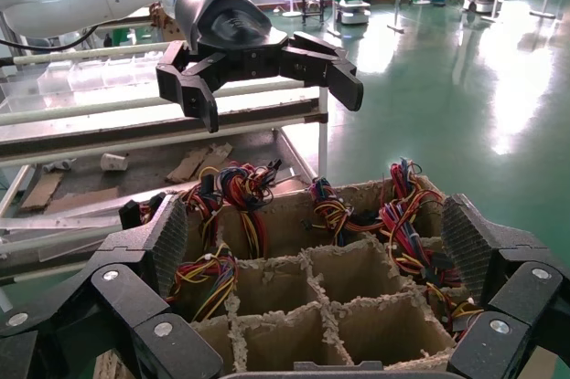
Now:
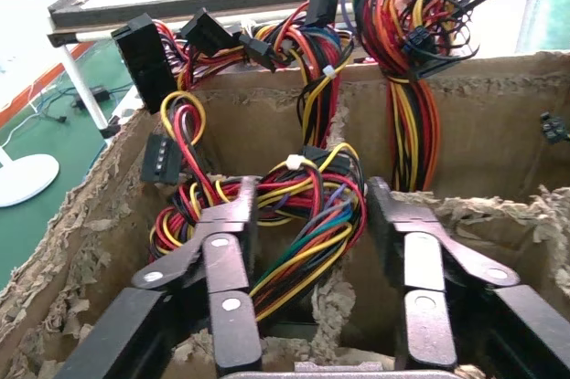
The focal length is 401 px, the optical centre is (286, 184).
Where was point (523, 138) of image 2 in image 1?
[301, 227]
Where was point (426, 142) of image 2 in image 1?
[260, 236]
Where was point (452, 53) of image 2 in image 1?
[264, 199]
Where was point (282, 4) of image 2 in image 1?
[150, 135]
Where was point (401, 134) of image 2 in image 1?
[249, 235]
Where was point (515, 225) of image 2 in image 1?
[293, 264]
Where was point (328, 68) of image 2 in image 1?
[213, 212]
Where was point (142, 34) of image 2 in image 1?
[132, 209]
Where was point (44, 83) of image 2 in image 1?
out of view
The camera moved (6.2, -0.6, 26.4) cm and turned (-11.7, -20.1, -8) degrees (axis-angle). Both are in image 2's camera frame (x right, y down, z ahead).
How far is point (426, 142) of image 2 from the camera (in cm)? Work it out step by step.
Same point in image 1: (260, 236)
Lens distortion: small
With the camera's turn undone = (260, 236) rotated by (11.7, 20.1, 8) degrees = (402, 160)
Shift in x = 402 - 426 = -24 px
Pixels from centre = 402 - 286 = 116 px
Depth = (focal length * move right - pixels from centre * move ahead) / shift = (401 * 6.2 - 116 * 26.4) / (-24) = (2486.2 - 3062.4) / (-24) = -576.2 / (-24) = 24.0 cm
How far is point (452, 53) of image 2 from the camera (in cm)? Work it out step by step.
Same point in image 1: (264, 199)
Lens distortion: small
With the camera's turn undone = (264, 199) rotated by (11.7, 20.1, 8) degrees = (413, 122)
Shift in y = 122 - 53 = 69 px
Pixels from centre = 122 - 184 = -62 px
Depth = (focal length * move down - pixels from centre * move ahead) / shift = (401 * (-0.6) - (-62) * 26.4) / 69 = (-240.6 - (-1636.8)) / 69 = 1396.2 / 69 = 20.2 cm
